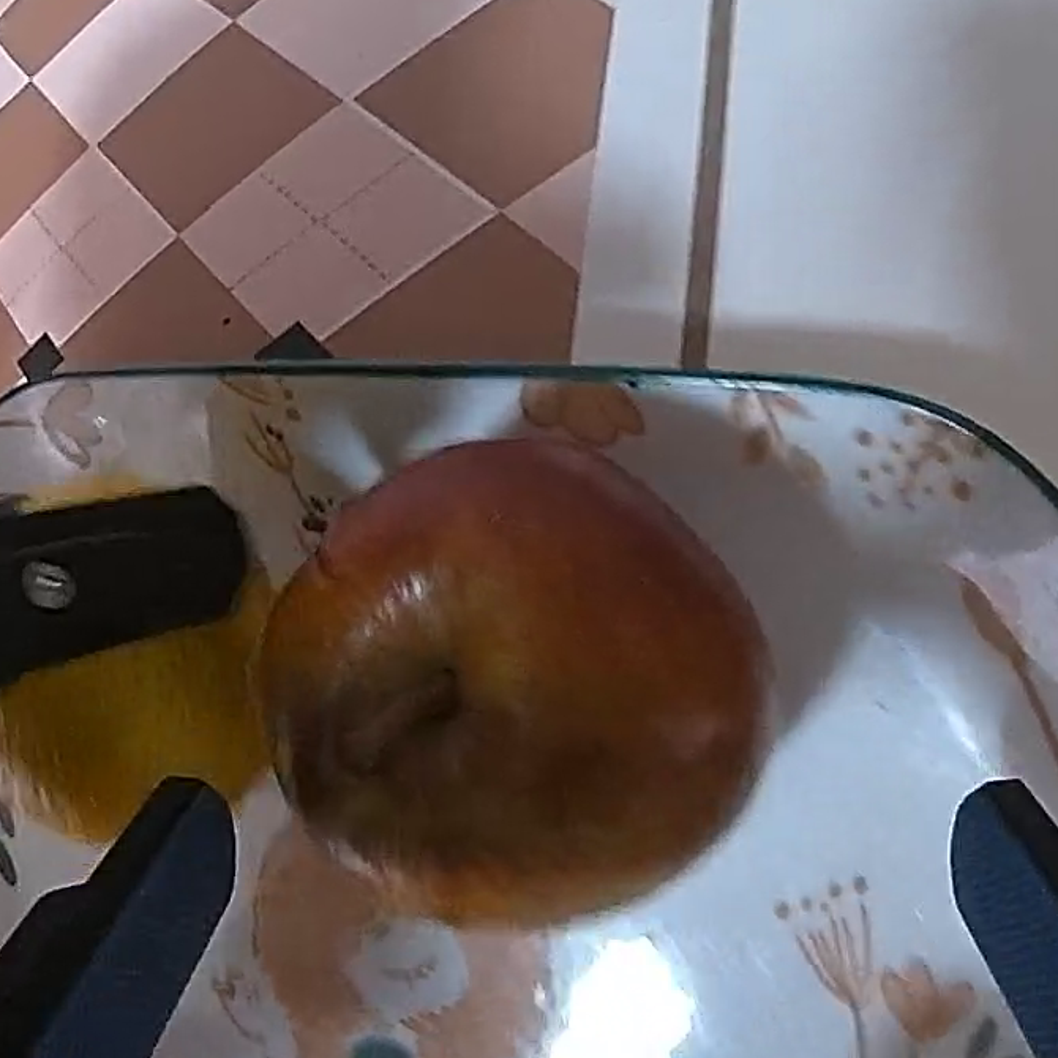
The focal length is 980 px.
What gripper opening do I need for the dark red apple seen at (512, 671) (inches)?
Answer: 2.3
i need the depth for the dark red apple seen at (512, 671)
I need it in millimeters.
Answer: 102
